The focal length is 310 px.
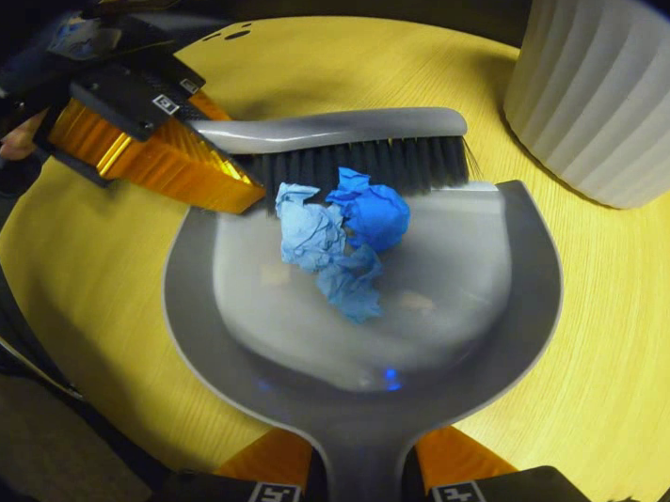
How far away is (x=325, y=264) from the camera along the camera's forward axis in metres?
0.169

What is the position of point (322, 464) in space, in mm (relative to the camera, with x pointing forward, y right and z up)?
(81, -6, -85)

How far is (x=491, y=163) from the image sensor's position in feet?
0.655

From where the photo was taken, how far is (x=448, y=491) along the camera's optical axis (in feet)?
0.176

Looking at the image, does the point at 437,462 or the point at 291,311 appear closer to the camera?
the point at 437,462

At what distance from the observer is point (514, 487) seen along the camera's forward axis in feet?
0.153

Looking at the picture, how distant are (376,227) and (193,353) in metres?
0.122

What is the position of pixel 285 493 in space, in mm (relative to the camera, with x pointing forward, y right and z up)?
(58, -16, -77)

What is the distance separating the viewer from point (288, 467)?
0.078 meters

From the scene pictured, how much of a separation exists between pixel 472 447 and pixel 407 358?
6.9 cm

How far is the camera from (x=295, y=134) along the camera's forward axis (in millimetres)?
149

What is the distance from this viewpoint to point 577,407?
0.126 metres

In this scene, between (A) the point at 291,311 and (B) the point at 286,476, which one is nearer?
(B) the point at 286,476

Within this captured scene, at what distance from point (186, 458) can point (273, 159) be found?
23.9cm

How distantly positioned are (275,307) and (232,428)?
9.8 centimetres

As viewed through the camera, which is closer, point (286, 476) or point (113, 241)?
point (286, 476)

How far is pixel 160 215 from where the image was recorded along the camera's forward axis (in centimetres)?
21.6
